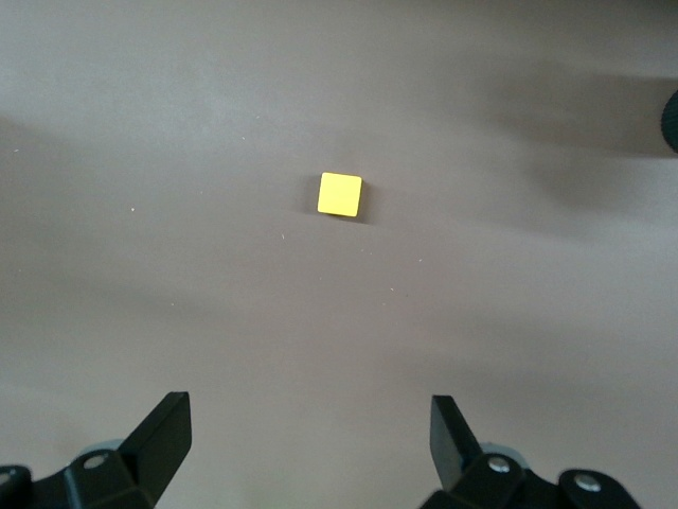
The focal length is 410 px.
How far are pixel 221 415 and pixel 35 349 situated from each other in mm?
310

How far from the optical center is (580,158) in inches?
20.91

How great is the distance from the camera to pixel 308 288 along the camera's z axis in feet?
1.919

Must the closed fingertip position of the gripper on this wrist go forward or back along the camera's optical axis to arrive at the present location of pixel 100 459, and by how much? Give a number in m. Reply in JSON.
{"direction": "back", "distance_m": 0.058}

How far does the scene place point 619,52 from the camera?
0.509 m

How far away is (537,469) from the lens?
599mm

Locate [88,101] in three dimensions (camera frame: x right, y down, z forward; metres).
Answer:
(-0.354, -0.217, 0.568)

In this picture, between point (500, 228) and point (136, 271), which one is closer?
point (500, 228)

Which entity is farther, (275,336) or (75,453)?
(75,453)

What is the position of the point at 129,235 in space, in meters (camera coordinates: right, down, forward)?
(-0.308, -0.029, 0.593)

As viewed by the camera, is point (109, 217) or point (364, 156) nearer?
point (364, 156)

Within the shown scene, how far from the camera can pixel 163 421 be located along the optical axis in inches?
5.01

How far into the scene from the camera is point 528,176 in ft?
1.770

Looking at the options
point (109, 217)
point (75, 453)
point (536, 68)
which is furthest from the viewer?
point (75, 453)

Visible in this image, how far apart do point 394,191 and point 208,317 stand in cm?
32.5

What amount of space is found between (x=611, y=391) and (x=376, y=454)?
1.144 feet

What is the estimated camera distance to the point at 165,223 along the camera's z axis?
586 mm

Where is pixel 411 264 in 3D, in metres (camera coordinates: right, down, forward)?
(0.097, 0.012, 0.569)

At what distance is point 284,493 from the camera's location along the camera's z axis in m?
0.638

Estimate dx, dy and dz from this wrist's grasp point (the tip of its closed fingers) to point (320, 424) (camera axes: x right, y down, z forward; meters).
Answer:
(-0.021, 0.194, 0.452)

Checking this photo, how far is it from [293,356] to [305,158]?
28.5 cm

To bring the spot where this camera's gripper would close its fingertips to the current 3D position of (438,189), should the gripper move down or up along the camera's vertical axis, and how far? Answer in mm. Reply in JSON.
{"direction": "up", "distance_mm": 150}

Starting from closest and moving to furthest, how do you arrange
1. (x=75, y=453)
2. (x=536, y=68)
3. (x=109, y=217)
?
(x=536, y=68), (x=109, y=217), (x=75, y=453)

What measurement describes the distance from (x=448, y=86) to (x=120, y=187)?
1.559ft

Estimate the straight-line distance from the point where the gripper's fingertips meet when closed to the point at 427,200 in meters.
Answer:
0.432

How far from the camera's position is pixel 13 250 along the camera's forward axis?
610mm

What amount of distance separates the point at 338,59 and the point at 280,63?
0.078 m
